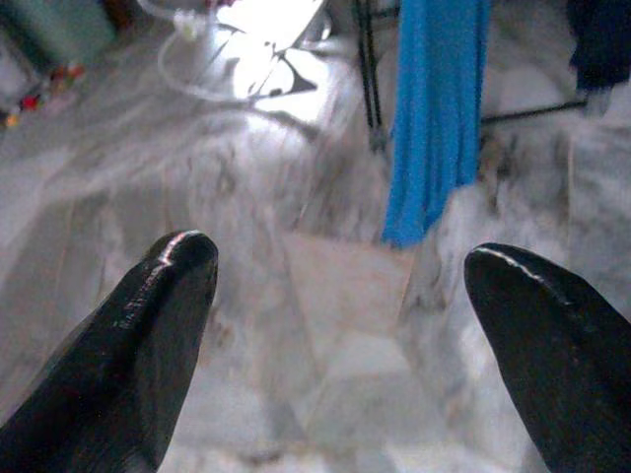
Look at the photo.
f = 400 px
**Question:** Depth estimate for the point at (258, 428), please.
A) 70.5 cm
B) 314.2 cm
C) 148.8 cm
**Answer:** A

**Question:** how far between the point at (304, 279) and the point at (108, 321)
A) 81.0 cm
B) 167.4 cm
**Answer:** A

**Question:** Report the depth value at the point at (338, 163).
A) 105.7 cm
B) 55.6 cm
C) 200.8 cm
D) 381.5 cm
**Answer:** A

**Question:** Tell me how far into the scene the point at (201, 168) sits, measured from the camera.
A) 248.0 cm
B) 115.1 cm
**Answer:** B

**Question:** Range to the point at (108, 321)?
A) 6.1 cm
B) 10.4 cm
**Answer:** A

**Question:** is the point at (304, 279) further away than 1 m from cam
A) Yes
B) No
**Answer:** B

